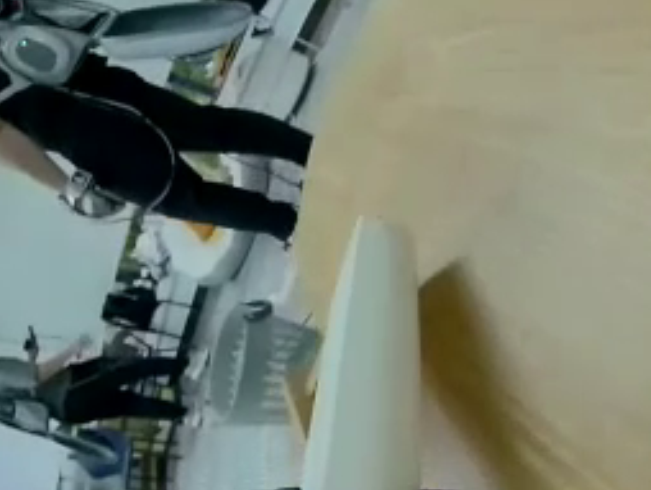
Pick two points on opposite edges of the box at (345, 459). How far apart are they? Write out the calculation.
Real span ~ 3.1 cm
Edges: (306, 458), (419, 461)
Apparent span = sqrt((419 - 306)**2 + (461 - 458)**2) = 113 px
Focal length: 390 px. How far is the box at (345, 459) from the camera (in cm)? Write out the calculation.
Distance = focal length * real span / apparent span = 390 * 3.1 / 113 = 10.7 cm
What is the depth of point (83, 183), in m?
0.940
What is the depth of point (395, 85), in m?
0.257
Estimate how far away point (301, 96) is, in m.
2.020
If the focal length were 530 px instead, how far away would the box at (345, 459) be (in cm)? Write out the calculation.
Distance = focal length * real span / apparent span = 530 * 3.1 / 113 = 14.5 cm
